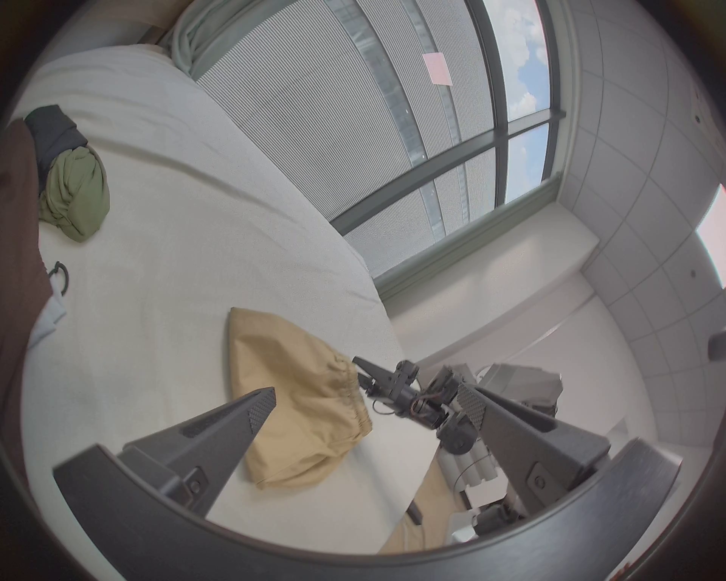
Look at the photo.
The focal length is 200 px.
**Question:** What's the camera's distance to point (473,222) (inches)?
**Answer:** ~68.6 in

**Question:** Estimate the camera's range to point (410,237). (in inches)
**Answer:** ~69.5 in

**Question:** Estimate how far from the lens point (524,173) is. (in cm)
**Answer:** ~151.1 cm

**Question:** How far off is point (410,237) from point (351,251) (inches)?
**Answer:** ~26.1 in

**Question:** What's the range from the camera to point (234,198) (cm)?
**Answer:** ~41.8 cm

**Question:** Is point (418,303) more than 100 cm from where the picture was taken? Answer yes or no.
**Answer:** yes

